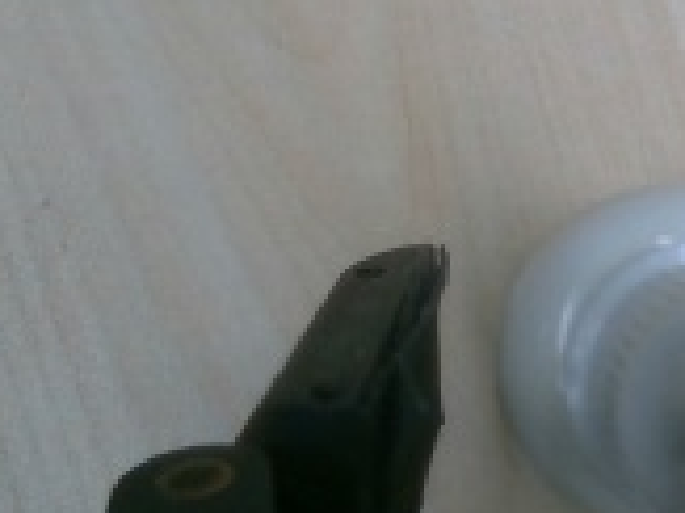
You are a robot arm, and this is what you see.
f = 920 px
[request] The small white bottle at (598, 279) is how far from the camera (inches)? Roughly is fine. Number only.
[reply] 4
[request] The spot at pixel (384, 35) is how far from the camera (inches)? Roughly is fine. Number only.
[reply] 5
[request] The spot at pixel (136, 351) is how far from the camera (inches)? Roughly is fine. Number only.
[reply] 5
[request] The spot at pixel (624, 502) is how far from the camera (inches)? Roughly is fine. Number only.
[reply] 4
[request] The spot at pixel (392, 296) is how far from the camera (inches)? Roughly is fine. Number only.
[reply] 3
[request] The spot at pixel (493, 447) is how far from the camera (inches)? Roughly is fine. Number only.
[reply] 5
